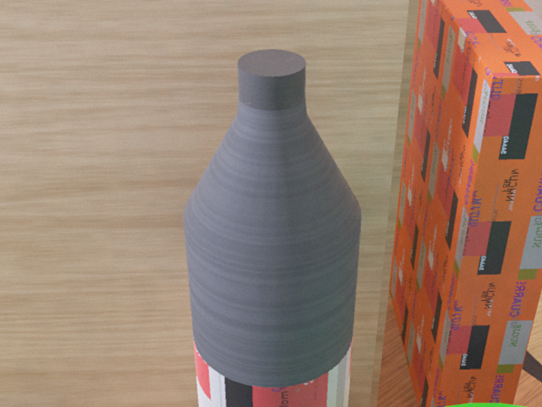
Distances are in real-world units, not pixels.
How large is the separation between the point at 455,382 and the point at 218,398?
0.581ft

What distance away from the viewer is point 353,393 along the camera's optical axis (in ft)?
1.724

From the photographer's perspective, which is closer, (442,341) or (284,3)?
(284,3)

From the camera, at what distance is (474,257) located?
437mm

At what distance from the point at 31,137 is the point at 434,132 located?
0.254 metres

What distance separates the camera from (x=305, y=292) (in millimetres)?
349

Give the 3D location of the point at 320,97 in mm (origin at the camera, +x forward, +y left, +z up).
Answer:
(399, -26, 56)

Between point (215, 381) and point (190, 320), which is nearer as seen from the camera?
point (215, 381)

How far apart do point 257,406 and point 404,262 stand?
0.253 metres

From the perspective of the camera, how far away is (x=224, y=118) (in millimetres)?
404

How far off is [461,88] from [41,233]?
0.843 ft

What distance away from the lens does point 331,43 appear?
383 millimetres

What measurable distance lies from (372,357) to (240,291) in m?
0.189

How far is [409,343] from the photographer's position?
59.4 centimetres

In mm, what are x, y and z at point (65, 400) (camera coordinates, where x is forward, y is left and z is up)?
(518, 140, -134)

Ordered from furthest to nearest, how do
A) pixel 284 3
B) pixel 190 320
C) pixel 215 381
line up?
pixel 190 320, pixel 215 381, pixel 284 3

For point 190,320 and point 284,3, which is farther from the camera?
point 190,320

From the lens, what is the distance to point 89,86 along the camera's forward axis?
39.1 cm

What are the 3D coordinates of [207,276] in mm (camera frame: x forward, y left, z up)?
(357, 30, -35)

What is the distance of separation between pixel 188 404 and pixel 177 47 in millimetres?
261

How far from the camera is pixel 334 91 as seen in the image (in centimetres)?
39.7

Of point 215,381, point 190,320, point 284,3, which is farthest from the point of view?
point 190,320

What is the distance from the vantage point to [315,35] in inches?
14.95
